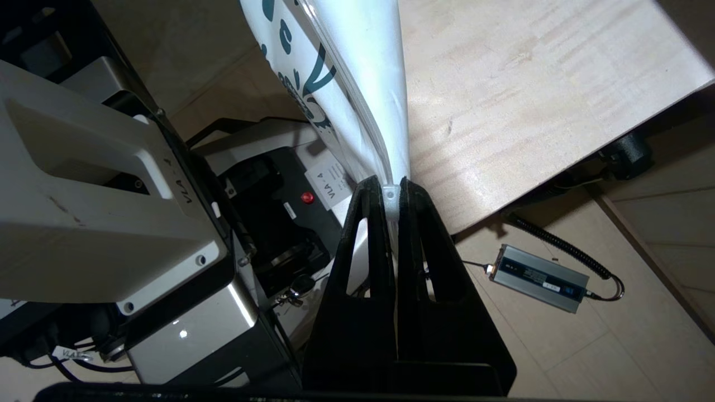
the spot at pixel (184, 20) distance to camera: 1.26 m
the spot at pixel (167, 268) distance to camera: 0.39 m
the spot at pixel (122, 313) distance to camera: 0.41 m
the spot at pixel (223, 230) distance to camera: 0.43 m
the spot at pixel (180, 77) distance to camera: 1.25 m
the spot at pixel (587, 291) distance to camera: 1.01 m
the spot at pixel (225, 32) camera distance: 1.23 m
